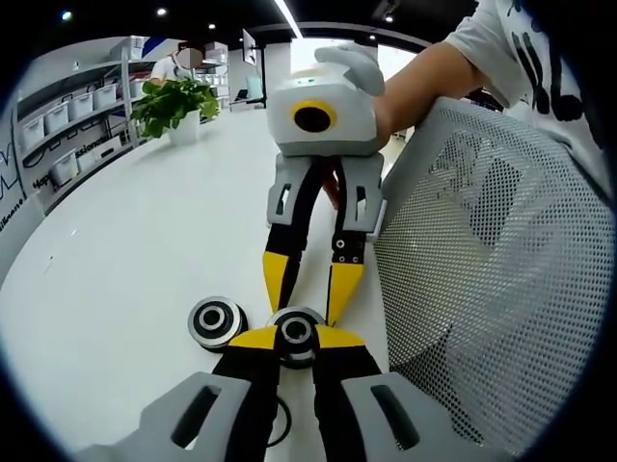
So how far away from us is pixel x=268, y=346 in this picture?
3.3 inches
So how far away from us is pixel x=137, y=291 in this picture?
6.2 inches
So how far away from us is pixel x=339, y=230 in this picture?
5.5 inches
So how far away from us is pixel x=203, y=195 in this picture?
11.8 inches
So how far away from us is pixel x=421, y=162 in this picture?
8.1 inches
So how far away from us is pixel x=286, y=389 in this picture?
4.2 inches
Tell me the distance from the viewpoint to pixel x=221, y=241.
8.6 inches
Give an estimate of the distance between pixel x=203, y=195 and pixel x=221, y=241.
5.0 inches
